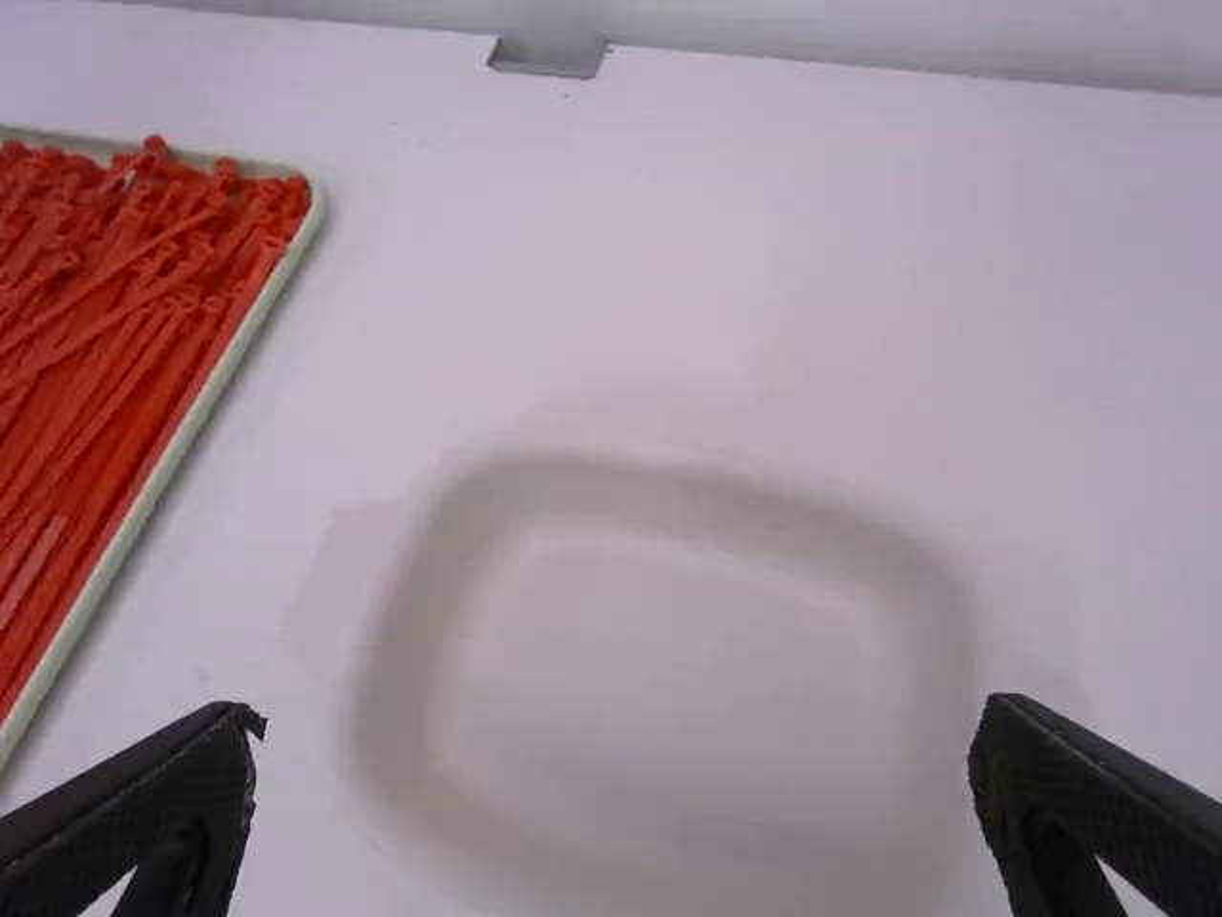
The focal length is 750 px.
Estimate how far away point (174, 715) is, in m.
0.269
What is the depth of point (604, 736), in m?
0.250
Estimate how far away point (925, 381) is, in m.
0.305
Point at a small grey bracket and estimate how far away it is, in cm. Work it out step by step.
Position in the image: (575, 58)
Edge pixels: (491, 57), (602, 59)
Size in pixels = sqrt((602 - 491)**2 + (59 - 57)**2) = 111 px
True size ~ 6.5 cm
Depth = focal length * true size / size in pixels = 750 * 6.5 / 111 = 43.9 cm
